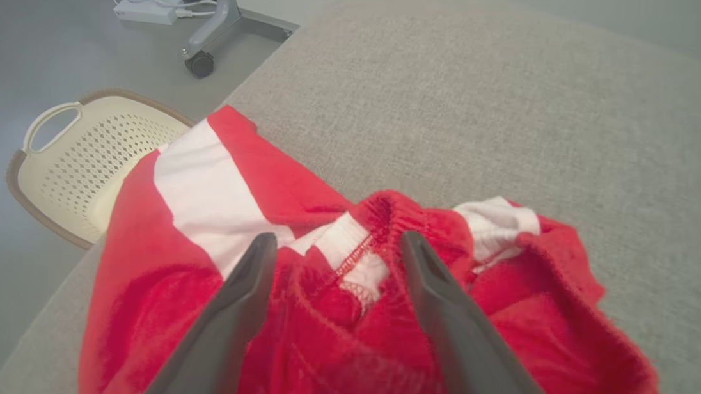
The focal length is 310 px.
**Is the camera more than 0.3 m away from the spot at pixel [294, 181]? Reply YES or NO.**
NO.

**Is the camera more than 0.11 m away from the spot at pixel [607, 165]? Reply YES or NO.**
YES.

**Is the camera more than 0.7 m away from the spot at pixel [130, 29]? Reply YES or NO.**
YES.

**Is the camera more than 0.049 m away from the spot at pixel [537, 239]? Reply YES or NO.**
YES.

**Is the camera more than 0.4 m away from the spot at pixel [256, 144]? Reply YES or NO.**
NO.

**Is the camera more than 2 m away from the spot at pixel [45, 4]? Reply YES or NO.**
NO.

